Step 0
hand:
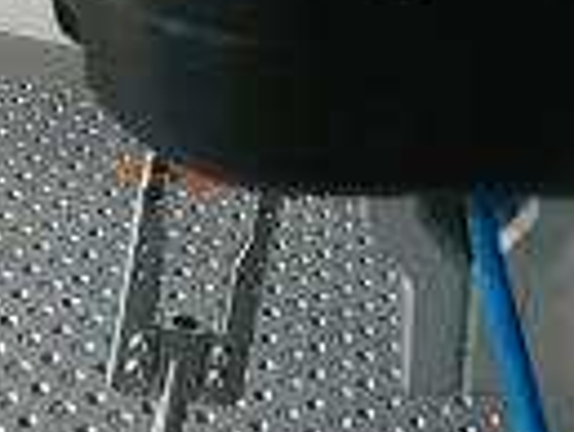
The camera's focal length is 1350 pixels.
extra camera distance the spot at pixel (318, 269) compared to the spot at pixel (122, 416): 11.9 cm.
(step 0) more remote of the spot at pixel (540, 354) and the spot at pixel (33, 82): The spot at pixel (33, 82).
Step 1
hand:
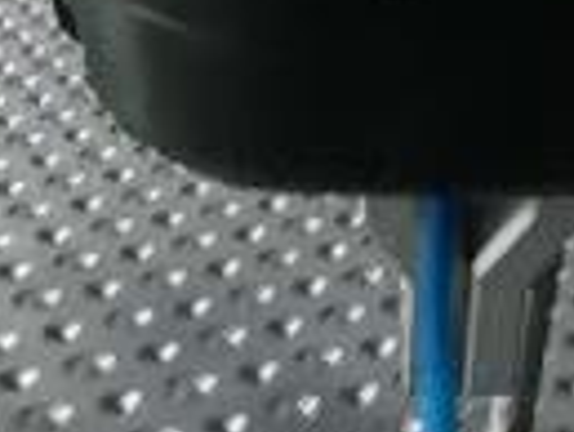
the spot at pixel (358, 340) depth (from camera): 27.4 cm.
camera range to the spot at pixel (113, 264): 29.7 cm.
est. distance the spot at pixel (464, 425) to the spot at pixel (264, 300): 6.2 cm.
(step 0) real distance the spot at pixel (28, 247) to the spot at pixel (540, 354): 22.2 cm.
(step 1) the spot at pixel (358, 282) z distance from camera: 30.2 cm.
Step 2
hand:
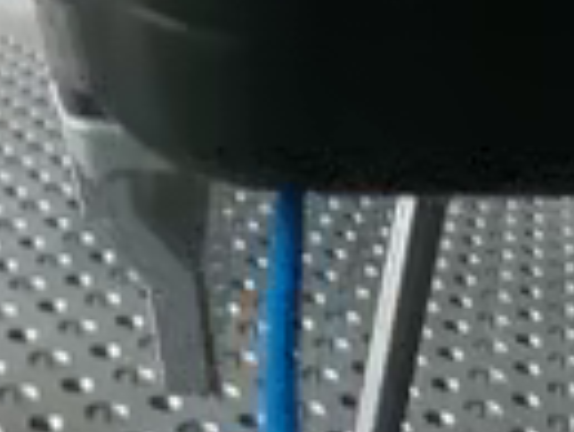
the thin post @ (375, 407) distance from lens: 20.8 cm.
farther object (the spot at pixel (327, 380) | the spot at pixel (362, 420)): The spot at pixel (327, 380).
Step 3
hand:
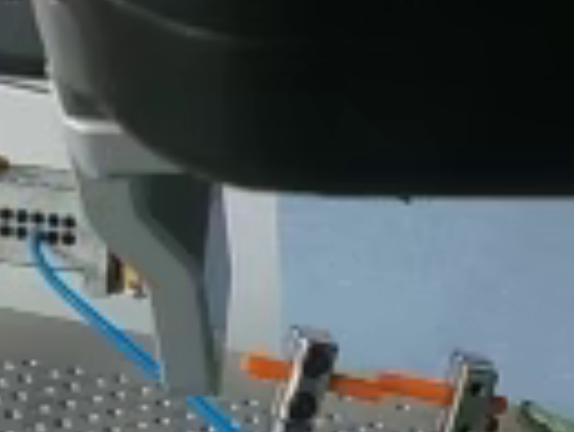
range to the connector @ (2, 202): 33.6 cm.
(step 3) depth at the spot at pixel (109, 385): 59.9 cm.
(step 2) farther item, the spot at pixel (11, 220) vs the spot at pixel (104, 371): The spot at pixel (11, 220).
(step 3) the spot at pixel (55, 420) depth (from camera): 55.2 cm.
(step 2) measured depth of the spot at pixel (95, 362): 31.2 cm.
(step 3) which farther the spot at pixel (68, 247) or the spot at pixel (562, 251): The spot at pixel (562, 251).
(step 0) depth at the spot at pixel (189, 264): 58.7 cm.
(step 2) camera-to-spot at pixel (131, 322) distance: 34.0 cm.
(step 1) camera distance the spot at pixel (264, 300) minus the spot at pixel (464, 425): 4.6 cm.
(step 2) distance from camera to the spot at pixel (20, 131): 48.6 cm.
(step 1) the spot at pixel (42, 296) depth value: 28.2 cm.
